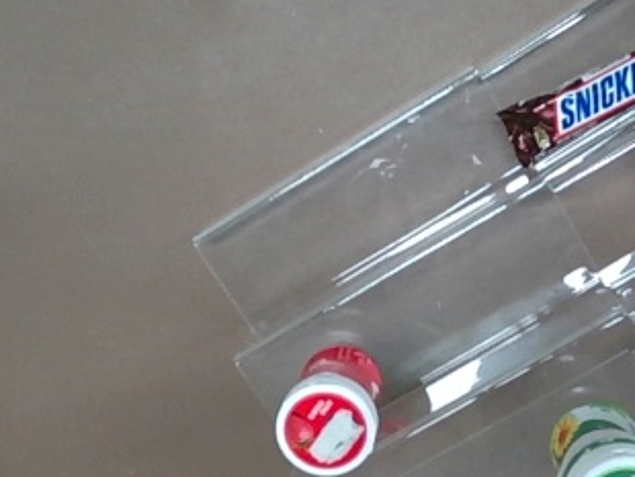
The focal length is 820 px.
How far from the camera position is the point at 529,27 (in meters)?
0.54

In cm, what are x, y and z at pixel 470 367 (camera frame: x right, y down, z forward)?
(10.8, 9.2, 57.0)

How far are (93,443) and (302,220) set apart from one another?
233 mm

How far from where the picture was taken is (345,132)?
1.877 ft

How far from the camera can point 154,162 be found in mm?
595

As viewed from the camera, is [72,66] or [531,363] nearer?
[531,363]

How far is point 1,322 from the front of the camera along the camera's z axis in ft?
2.07

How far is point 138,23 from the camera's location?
1.917ft

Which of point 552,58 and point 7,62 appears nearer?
point 552,58

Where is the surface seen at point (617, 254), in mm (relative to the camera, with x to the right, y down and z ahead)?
(213, 10, 558)

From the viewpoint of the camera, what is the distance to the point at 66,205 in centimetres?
60.9

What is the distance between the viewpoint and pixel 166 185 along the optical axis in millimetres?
596

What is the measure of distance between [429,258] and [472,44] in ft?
0.49

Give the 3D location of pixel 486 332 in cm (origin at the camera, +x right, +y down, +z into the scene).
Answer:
(11.9, 6.7, 56.8)

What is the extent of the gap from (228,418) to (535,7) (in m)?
0.36

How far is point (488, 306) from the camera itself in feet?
1.86

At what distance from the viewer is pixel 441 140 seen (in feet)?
1.83

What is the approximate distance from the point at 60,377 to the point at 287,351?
0.619ft

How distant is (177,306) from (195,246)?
0.153 feet

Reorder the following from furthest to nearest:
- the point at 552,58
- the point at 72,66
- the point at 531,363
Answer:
the point at 72,66 > the point at 552,58 > the point at 531,363

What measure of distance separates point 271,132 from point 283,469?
250 millimetres

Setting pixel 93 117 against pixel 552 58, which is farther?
pixel 93 117

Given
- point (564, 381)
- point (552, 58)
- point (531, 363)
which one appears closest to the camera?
point (564, 381)
